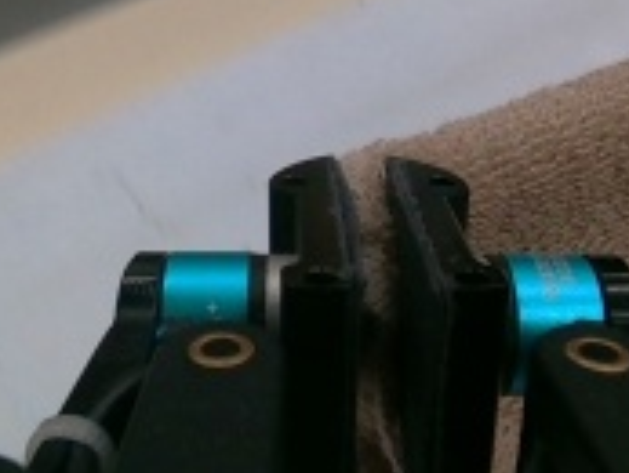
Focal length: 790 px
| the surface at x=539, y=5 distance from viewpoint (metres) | 0.366 |
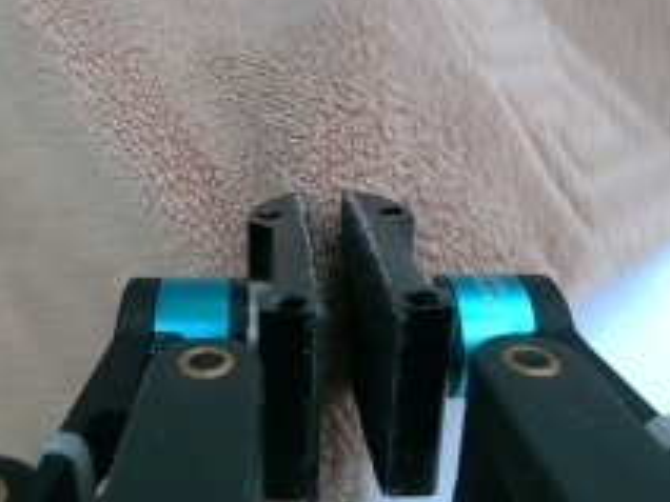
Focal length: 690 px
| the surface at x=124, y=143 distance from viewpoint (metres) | 0.163 |
